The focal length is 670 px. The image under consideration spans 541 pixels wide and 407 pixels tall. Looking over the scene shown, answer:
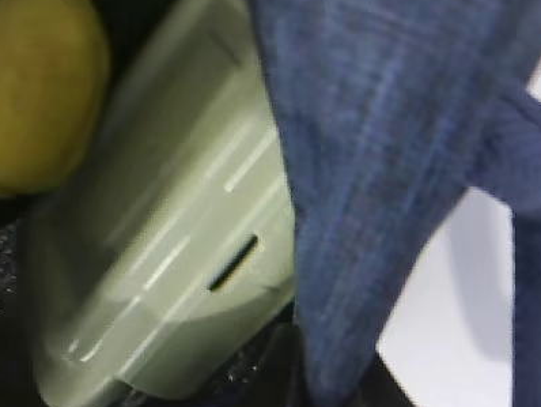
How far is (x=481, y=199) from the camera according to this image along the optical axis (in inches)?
9.42

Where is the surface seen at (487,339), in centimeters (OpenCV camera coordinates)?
(7.9, 5.0, 23.7)

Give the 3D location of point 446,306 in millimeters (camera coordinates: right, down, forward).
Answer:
(66, 39, 244)

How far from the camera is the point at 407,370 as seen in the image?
247mm

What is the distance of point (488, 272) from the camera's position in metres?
0.239

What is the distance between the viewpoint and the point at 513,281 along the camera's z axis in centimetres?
23.5

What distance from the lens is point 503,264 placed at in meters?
0.237

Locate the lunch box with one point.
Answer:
(170,264)

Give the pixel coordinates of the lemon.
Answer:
[16,78]

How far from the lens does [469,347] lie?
240mm

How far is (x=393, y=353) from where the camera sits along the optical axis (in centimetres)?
25.0

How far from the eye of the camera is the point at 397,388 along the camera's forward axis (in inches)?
3.59
